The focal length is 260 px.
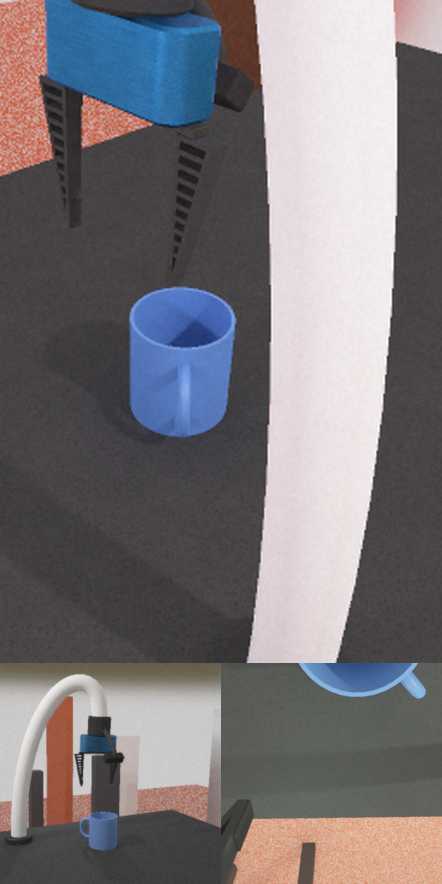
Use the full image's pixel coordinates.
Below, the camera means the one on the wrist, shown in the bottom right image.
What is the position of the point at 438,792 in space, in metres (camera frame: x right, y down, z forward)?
(0.149, 0.027, 0.359)

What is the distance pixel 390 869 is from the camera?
2.069m

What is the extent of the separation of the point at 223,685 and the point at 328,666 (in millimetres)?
127

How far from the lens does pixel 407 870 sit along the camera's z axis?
6.815 ft

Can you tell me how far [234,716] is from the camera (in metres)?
0.295

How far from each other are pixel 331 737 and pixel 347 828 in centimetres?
153.3

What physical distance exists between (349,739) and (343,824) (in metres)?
1.501

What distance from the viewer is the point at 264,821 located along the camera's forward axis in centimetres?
174.7

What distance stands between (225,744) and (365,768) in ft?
0.570

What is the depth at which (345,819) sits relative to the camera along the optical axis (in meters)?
1.728

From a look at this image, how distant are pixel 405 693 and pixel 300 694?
0.366 ft

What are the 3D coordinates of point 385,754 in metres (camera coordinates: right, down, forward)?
(0.067, -0.024, 0.322)

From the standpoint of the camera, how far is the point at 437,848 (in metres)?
1.904

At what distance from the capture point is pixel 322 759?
0.328m

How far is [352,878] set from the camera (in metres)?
2.154

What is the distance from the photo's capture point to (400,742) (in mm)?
311

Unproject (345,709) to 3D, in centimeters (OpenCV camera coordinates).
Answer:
(1.6, -7.0, 28.7)
